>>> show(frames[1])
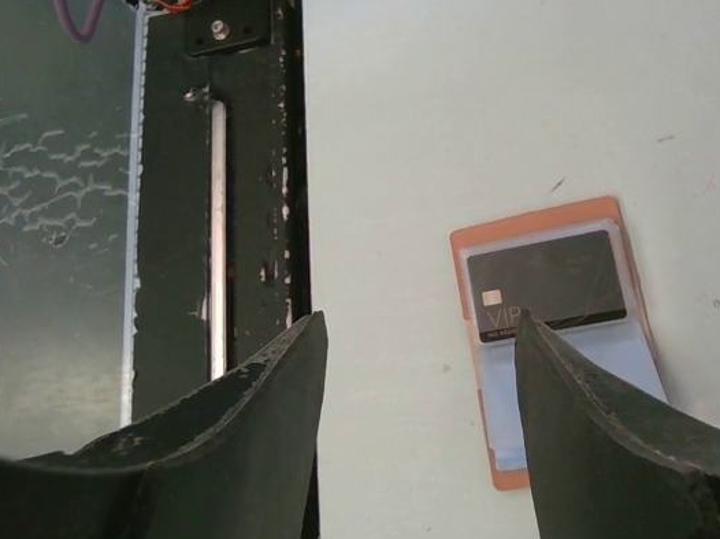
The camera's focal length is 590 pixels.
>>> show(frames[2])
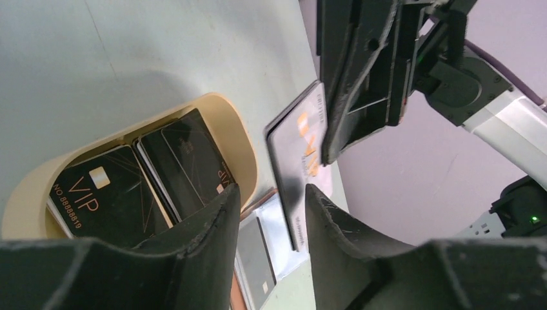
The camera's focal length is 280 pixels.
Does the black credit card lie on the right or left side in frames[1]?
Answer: Right.
